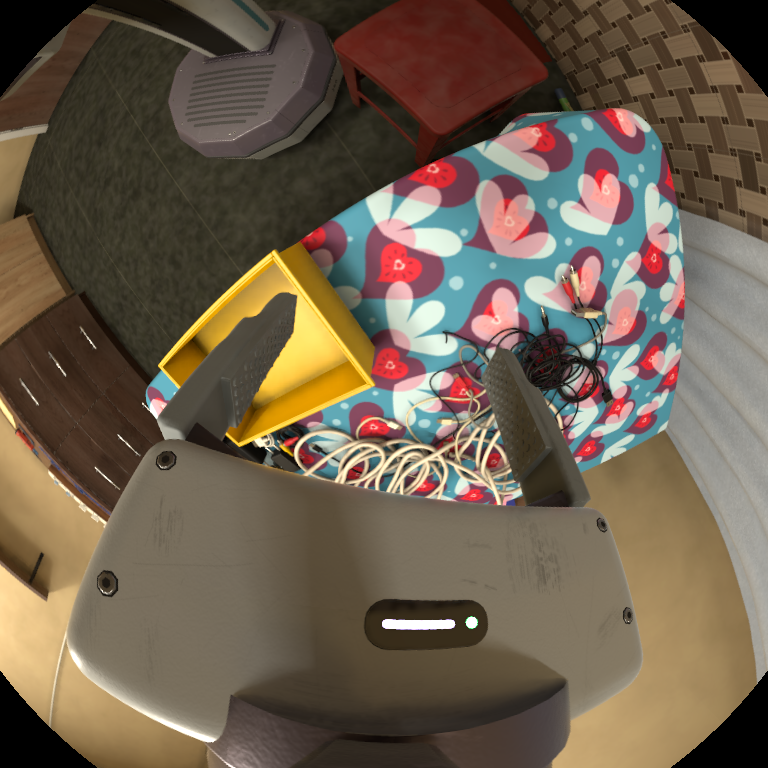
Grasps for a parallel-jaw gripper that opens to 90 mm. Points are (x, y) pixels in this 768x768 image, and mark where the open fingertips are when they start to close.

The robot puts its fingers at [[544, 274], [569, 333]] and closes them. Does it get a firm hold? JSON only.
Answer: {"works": false, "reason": "misses"}

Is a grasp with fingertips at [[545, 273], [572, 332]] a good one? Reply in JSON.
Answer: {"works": false, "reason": "slips"}

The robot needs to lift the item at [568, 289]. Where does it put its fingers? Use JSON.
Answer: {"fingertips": [[566, 260], [589, 321]]}

